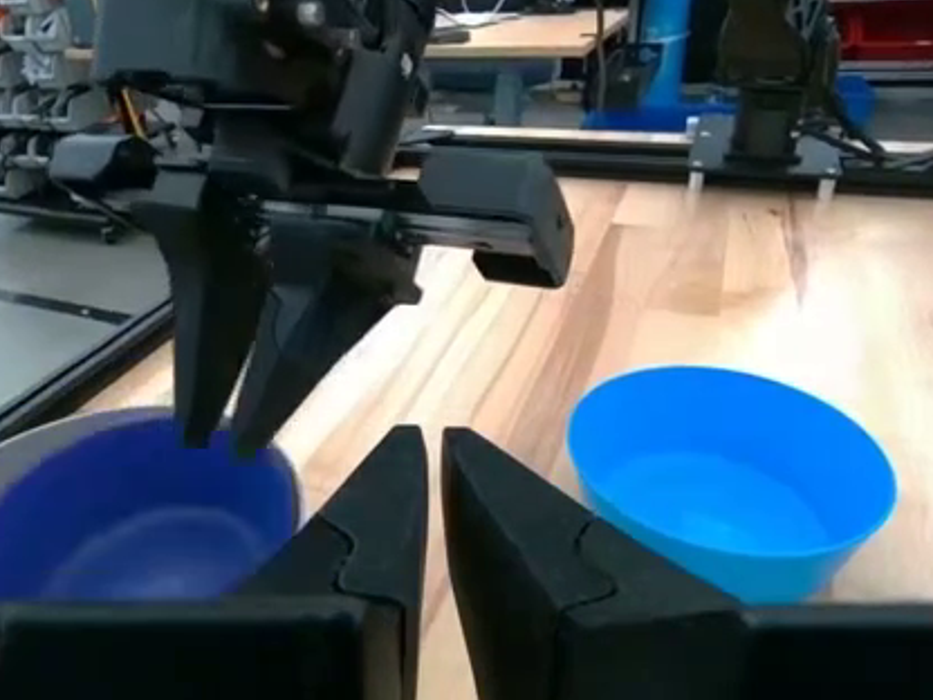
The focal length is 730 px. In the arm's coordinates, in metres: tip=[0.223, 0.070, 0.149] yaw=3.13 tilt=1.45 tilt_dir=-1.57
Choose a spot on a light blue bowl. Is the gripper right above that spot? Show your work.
Light blue bowl: pixel (734, 470)
Where the gripper would land: below the image
Offset right in the image ≈ 0.154 m
Offset up in the image ≈ 0.189 m
Image right, in the arm's axes = (cos(yaw), sin(yaw)) = (cos(3.13), sin(3.13)) = (-1.000, 0.012)
Image up, in the arm's axes = (-sin(yaw), cos(yaw)) = (-0.012, -1.000)
Move = offset right × image right + offset up × image up = 0.154 × (-1.000, 0.012) + 0.189 × (-0.012, -1.000) = (-0.156, -0.187) m
New position = tip + move = (0.223, 0.070) + (-0.156, -0.187) = (0.067, -0.117) m
Length of the move = √((-0.156)² + (-0.187)²) = 0.244 m
Lined up (within 0.02 m)? 0.244 ≥ 0.02, so no
